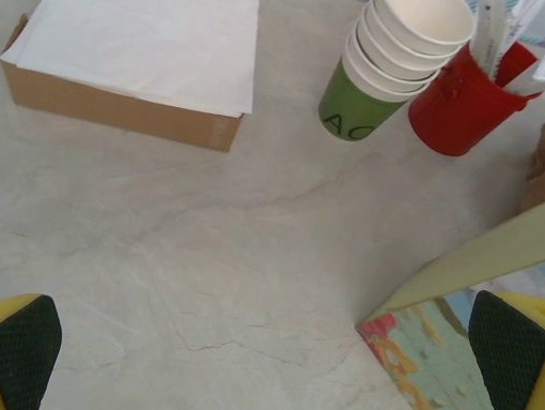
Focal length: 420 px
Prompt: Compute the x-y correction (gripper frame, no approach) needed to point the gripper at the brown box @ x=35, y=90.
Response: left: 195 mm / down: 35 mm

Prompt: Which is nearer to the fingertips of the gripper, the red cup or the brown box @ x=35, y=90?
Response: brown box

